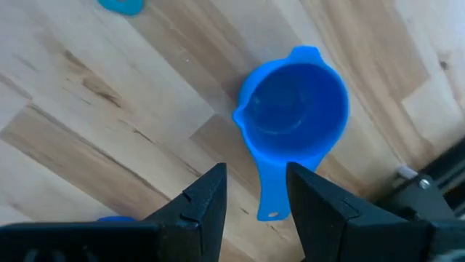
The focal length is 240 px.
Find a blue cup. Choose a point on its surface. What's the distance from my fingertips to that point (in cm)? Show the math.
Where the fingertips would meet: pixel (260, 171), depth: about 10.9 cm
Blue cup: pixel (291, 115), depth: about 20.5 cm
Forward = object depth - fingertip depth = 20.5 - 10.9 = 9.6 cm
Right of the fingertips: about 3.7 cm
Down from the fingertips: about -3.3 cm
Straight-line distance = sqrt(forward^2 + right^2 + down^2) = sqrt(9.6^2 + 3.7^2 + (-3.3)^2) = 10.8 cm
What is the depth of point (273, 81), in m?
0.192
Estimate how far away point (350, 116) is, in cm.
21.9
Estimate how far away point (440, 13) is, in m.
0.197
